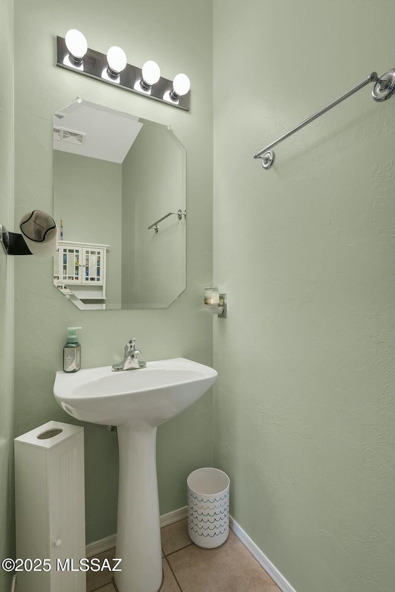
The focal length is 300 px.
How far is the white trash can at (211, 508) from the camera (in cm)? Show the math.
Edge pixels: (208, 467), (208, 549)
Real size ≈ 36.2 cm
Apparent size = 549 − 467 = 82 px
Distance from the camera = focal length × real size / apparent size = 300 × 36.2 / 82 = 132.4 cm
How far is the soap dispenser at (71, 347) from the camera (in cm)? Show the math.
Edge pixels: (72, 327), (71, 373)
Real size ≈ 18.6 cm
Apparent size = √((72 − 71)² + (373 − 327)²) = 46 px
Distance from the camera = focal length × real size / apparent size = 300 × 18.6 / 46 = 121.3 cm
